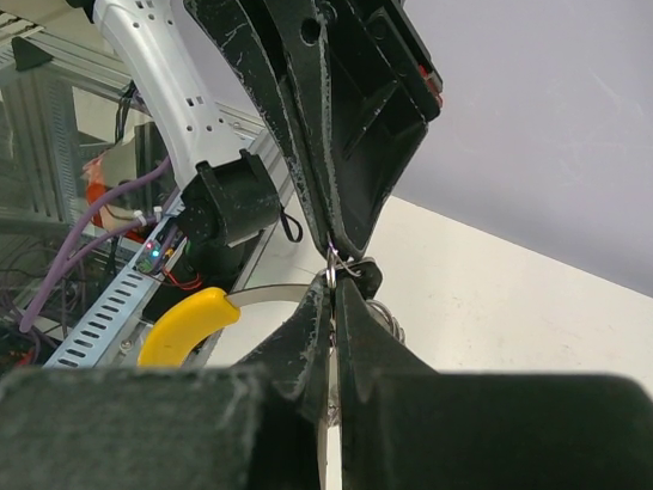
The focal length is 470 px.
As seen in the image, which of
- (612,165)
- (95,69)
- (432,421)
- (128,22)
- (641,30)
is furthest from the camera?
(95,69)

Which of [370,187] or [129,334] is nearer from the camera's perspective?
[370,187]

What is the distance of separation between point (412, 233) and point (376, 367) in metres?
0.606

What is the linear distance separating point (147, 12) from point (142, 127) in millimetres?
350

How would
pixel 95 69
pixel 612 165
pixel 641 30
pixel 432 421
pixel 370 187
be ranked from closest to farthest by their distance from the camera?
pixel 432 421
pixel 370 187
pixel 641 30
pixel 612 165
pixel 95 69

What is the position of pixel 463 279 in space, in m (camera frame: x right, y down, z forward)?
(0.188, 0.047, 0.637)

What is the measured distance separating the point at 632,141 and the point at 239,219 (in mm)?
551

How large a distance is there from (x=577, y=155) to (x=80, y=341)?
0.671 m

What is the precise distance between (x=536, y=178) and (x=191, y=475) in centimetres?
75.6

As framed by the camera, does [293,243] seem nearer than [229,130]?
No

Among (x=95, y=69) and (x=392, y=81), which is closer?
(x=392, y=81)

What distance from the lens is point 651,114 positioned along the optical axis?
0.594m

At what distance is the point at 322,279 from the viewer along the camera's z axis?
14.5 cm

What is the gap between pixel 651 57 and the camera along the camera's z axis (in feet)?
1.805

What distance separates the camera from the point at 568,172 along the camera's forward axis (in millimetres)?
680

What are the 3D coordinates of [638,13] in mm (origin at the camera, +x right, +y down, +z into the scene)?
(365, -271, 524)

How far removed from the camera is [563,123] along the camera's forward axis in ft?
2.075

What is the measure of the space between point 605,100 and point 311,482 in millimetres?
687

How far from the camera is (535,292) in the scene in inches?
25.85

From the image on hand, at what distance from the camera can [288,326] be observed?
10.3cm

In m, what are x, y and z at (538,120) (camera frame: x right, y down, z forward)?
(0.299, -0.176, 0.640)

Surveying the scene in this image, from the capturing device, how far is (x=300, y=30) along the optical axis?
6.42 inches

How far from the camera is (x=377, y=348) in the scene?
0.295ft
